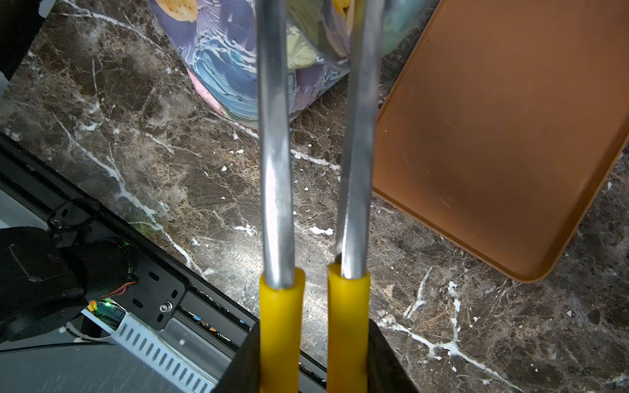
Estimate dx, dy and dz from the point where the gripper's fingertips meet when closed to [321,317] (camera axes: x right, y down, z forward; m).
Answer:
(0.013, 0.090, 0.194)

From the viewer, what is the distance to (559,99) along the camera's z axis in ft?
0.896

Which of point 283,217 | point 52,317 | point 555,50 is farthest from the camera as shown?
point 555,50

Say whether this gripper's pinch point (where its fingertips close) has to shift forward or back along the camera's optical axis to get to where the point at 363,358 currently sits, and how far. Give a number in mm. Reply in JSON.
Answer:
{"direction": "back", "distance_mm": 23}

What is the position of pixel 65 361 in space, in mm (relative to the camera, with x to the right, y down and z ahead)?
(-333, 200, 298)

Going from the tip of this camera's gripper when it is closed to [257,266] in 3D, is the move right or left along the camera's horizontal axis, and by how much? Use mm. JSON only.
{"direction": "left", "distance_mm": 73}

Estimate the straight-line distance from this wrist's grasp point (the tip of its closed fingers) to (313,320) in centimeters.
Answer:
21.6

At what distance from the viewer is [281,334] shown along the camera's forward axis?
67 mm

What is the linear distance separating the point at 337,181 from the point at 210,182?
0.554 feet

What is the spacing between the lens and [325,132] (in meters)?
0.290

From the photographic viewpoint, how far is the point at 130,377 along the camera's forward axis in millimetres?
295

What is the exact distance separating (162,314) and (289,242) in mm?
321

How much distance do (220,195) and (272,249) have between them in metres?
0.255

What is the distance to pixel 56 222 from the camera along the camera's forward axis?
295 millimetres

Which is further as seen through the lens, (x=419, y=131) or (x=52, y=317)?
(x=419, y=131)

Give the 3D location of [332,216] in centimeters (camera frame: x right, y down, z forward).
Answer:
(2.8, 1.7, 28.9)

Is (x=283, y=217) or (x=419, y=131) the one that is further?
(x=419, y=131)

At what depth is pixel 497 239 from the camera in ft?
0.911

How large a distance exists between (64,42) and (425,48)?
1.587 ft

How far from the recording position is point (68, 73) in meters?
0.301

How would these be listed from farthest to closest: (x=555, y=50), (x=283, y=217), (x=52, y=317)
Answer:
(x=555, y=50) > (x=52, y=317) > (x=283, y=217)

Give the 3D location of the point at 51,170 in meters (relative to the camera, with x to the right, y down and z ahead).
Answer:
(-0.359, -0.042, 0.304)

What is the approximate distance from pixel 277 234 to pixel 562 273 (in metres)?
0.398

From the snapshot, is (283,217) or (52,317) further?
(52,317)

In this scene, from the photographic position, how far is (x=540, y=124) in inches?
10.80

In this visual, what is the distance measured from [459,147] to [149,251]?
42.5cm

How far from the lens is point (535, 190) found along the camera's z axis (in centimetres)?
27.5
